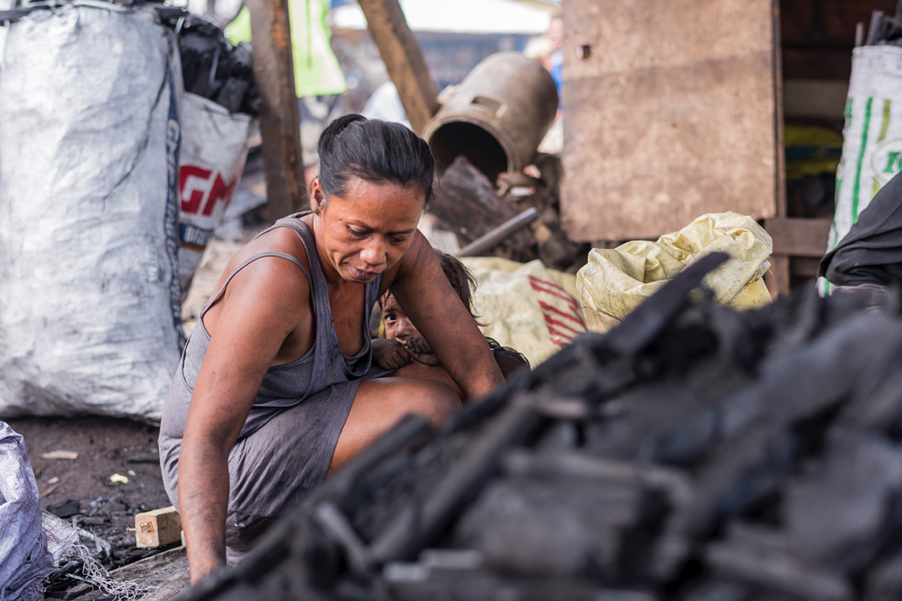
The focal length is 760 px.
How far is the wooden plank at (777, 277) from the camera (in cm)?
384.6
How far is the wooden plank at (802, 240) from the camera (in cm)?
377.9
